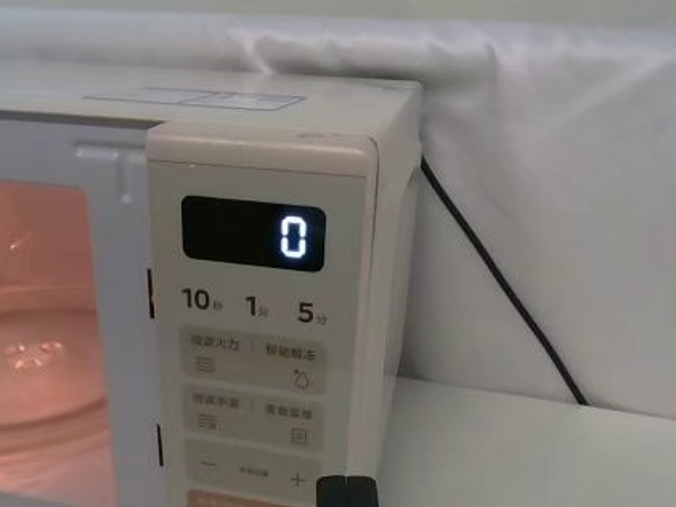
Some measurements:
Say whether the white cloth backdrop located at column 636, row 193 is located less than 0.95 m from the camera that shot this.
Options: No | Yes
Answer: Yes
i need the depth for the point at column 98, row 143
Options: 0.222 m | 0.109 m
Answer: 0.222 m
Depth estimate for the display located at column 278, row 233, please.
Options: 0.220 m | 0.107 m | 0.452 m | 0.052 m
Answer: 0.220 m
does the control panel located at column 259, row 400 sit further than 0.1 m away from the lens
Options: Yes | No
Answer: Yes
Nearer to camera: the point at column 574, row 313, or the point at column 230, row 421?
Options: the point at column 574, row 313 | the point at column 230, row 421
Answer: the point at column 230, row 421
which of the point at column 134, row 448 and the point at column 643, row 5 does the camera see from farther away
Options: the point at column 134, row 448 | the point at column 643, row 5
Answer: the point at column 643, row 5
